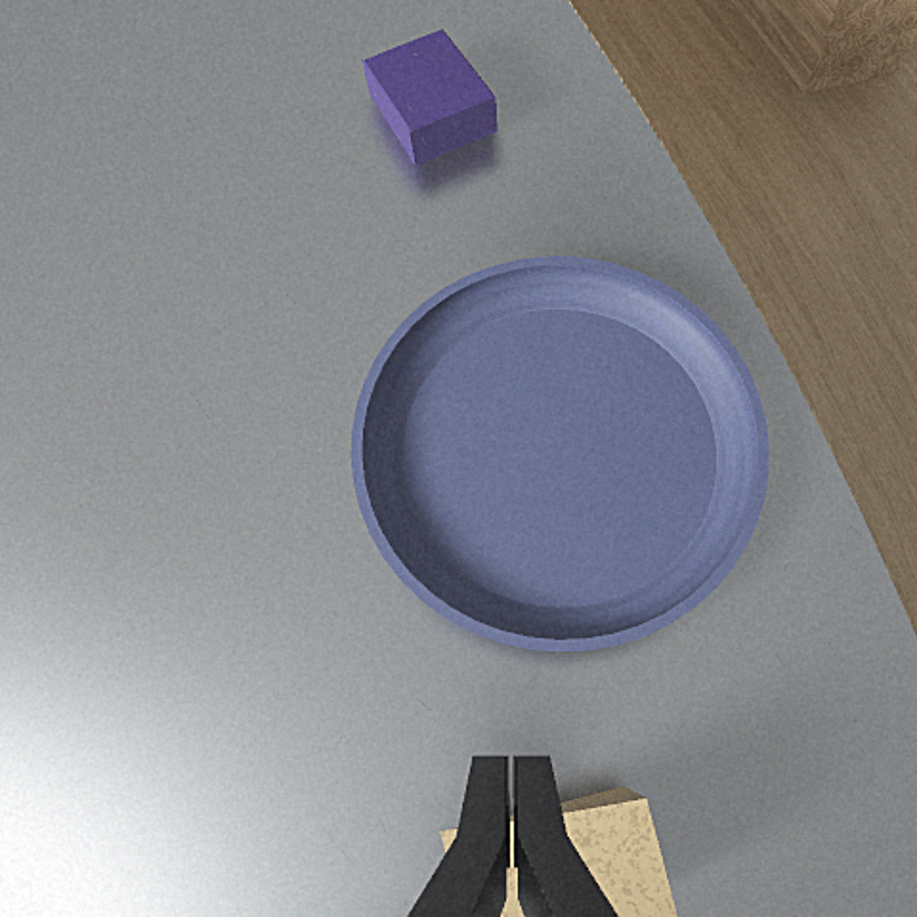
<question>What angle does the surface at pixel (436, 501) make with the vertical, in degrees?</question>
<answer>90°</answer>
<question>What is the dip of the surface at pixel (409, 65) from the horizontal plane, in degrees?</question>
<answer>0°</answer>
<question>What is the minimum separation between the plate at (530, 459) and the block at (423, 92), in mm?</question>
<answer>74 millimeters</answer>
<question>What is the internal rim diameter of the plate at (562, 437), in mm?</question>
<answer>145 millimeters</answer>
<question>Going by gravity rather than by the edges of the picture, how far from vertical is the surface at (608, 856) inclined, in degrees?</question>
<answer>50°</answer>
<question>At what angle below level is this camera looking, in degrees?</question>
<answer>71°</answer>
